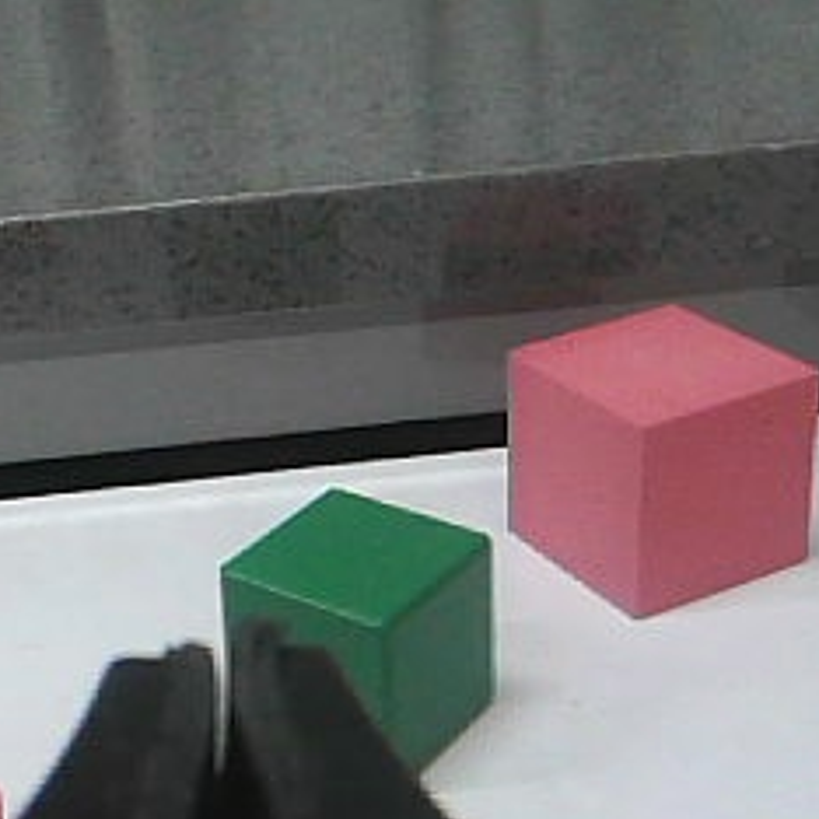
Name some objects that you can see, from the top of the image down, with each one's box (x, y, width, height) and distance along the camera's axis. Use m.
1. red cube: [508, 304, 311, 312], 0.452 m
2. green cube: [220, 490, 274, 280], 0.399 m

